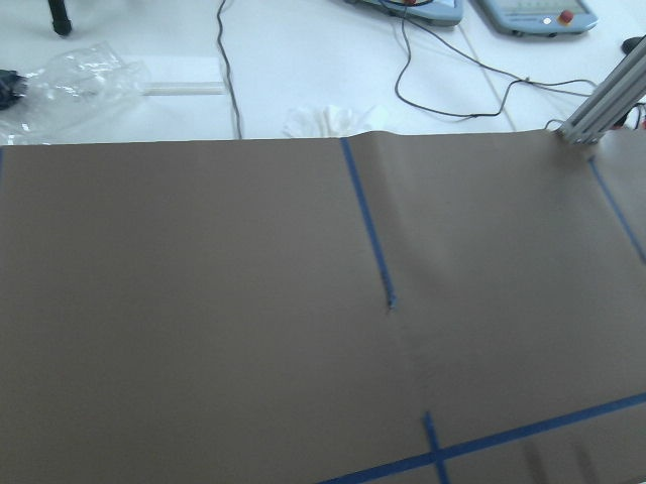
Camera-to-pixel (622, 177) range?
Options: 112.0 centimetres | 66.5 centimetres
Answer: 66.5 centimetres
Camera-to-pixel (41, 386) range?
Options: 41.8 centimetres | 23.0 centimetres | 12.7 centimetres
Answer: 41.8 centimetres
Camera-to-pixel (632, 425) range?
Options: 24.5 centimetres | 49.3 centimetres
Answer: 49.3 centimetres
